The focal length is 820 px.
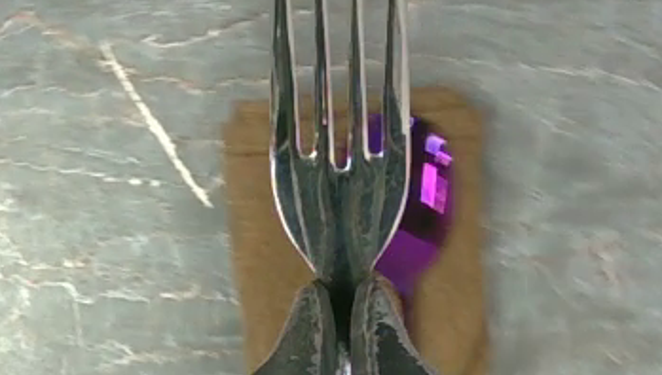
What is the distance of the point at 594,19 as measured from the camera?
11.81 inches

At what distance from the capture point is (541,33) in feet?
0.983

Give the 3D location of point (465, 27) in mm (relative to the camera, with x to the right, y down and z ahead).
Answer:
(49, -58, 300)

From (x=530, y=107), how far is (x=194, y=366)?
6.08 inches

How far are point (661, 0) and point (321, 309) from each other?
9.03 inches

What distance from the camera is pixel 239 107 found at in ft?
0.977

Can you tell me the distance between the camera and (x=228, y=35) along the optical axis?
0.299 metres

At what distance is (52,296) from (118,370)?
36 millimetres

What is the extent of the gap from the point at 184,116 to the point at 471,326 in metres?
0.126

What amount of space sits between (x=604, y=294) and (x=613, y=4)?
0.351 ft

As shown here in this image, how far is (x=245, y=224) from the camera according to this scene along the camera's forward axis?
296mm

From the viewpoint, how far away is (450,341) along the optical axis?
27.8 cm

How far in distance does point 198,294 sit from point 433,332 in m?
0.086

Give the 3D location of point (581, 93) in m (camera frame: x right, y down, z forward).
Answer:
(0.092, -0.034, 0.300)

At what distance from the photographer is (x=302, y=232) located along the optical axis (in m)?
0.141

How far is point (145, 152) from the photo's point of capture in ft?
0.976

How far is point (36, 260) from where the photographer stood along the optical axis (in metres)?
0.297

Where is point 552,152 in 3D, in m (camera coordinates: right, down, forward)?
(0.082, -0.013, 0.299)
